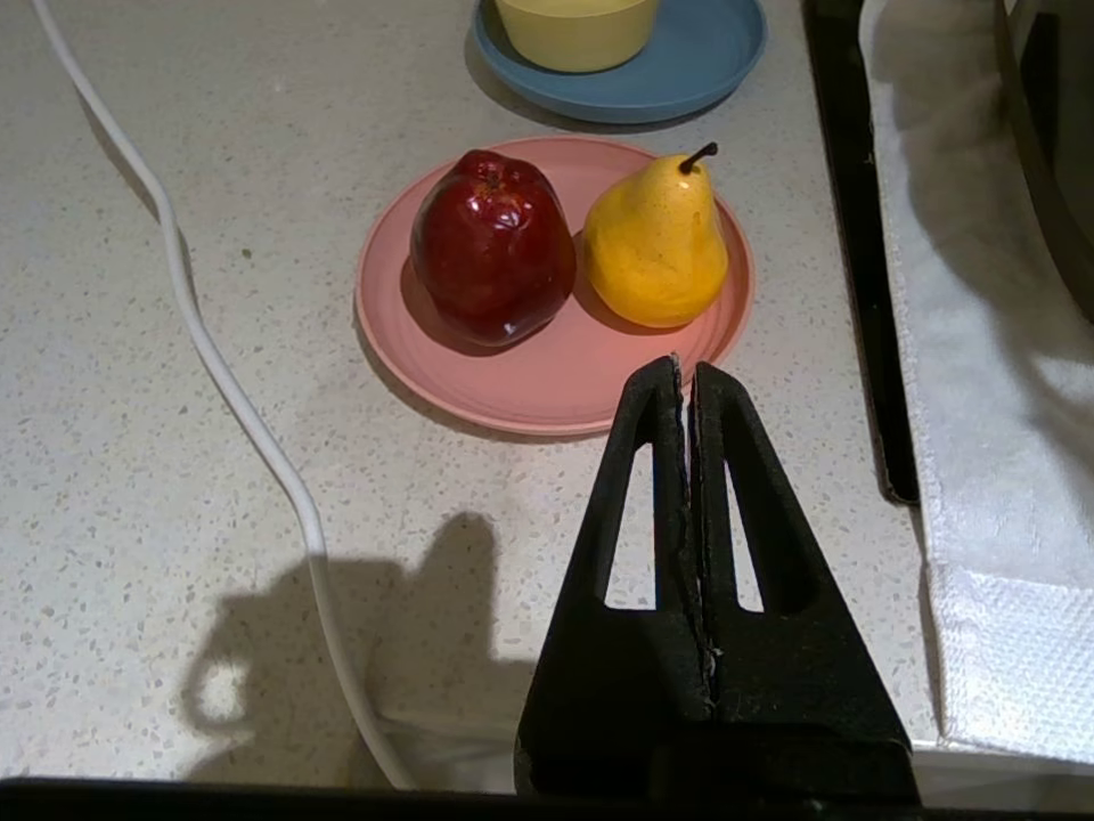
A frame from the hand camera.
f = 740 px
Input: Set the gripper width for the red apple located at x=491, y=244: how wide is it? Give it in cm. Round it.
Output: Roughly 7 cm.
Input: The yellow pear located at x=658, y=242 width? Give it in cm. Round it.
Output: Something like 6 cm.
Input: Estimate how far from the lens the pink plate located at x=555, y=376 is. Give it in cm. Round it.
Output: I'd say 34 cm.
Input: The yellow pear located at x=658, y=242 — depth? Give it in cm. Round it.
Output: I'd say 32 cm.
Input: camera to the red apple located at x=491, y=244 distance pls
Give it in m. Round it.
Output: Approximately 0.29 m.
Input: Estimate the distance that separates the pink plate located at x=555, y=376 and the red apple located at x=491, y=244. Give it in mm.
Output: About 72 mm.
